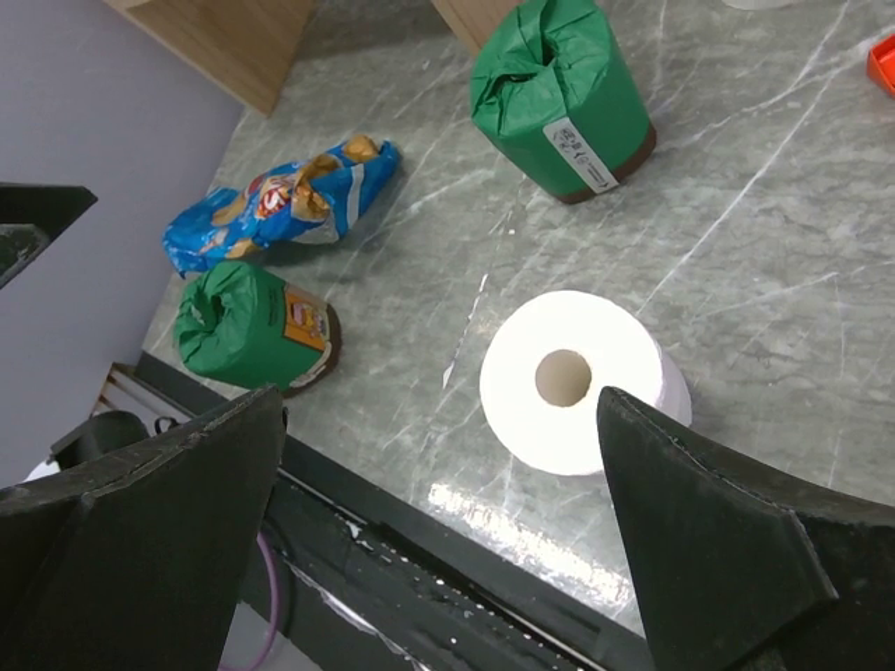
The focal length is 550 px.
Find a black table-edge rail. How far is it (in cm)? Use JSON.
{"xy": [457, 607], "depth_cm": 42.3}
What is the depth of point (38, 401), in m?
0.713
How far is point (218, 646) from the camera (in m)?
0.111
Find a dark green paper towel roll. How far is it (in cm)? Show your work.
Position in the image: (557, 104)
Endpoints: (482, 131), (626, 69)
Size in pixels = √((626 − 482)² + (131 − 69)²) = 157 px
Real size ≈ 10.6 cm
Depth = focal length × real size / size in pixels = 550 × 10.6 / 157 = 37.1 cm
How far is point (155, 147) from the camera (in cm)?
74.9
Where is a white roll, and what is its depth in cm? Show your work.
Position in the image: (569, 343)
Endpoints: (490, 426), (651, 339)
Size in pixels = √((651 − 490)² + (426 − 339)²) = 183 px
Real size ≈ 10.7 cm
Depth = focal length × real size / size in pixels = 550 × 10.7 / 183 = 32.2 cm
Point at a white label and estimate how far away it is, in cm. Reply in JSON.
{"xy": [564, 136], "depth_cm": 37.8}
